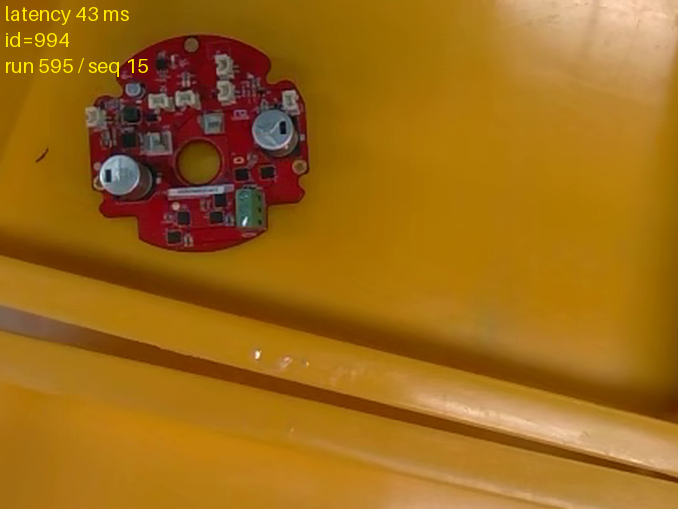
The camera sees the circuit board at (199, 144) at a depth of two hundred sixty-nine millimetres.
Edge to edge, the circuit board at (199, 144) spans ninety millimetres.
